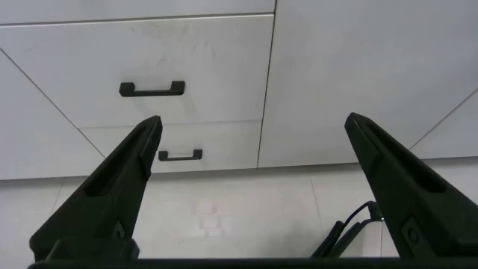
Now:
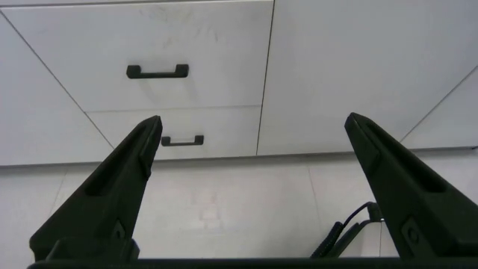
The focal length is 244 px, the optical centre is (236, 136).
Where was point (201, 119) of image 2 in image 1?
[199, 133]
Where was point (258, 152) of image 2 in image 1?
[258, 164]
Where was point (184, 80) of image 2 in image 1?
[181, 97]
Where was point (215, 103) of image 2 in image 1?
[213, 118]
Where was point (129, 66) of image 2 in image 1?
[122, 84]
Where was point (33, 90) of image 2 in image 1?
[23, 108]
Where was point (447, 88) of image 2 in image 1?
[457, 99]
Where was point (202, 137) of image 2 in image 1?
[200, 151]
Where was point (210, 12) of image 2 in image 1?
[206, 28]
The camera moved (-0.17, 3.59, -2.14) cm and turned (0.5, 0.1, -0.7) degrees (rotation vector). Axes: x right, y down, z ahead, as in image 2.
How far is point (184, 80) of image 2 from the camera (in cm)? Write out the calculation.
Match in image 1: (181, 97)
Lens distortion: small
Corrected for the turn = (181, 97) rotated by (-0.5, -0.1, 0.7) degrees = (181, 98)
Shift in y = 98 - 80 = 18 px
Pixels from centre = 98 - 136 = -38 px
Depth = (focal length * move down - pixels from centre * move ahead) / shift = (244 * 3.59 - (-38) * (-2.14)) / 18 = (875.96 - 81.32) / 18 = 794.64 / 18 = 44.1 cm
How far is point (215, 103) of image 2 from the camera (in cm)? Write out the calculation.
Match in image 1: (213, 118)
Lens distortion: small
Corrected for the turn = (213, 118) rotated by (-0.5, -0.1, 0.7) degrees = (213, 120)
Shift in y = 120 - 103 = 17 px
Pixels from centre = 120 - 136 = -16 px
Depth = (focal length * move down - pixels from centre * move ahead) / shift = (244 * 3.59 - (-16) * (-2.14)) / 17 = (875.96 - 34.24) / 17 = 841.72 / 17 = 49.5 cm
